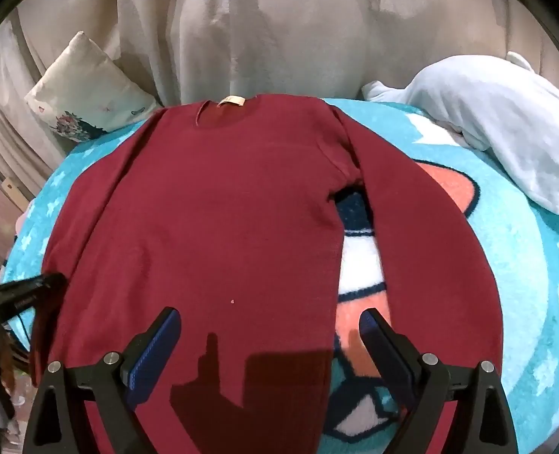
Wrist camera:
What is the depth value of the spot at [133, 258] (mm)? 192
Is the camera more than 80 mm away from the spot at [263, 252]? Return a boolean. True
Out of the spot at [305, 213] and the spot at [220, 90], which is closer in? spot at [305, 213]
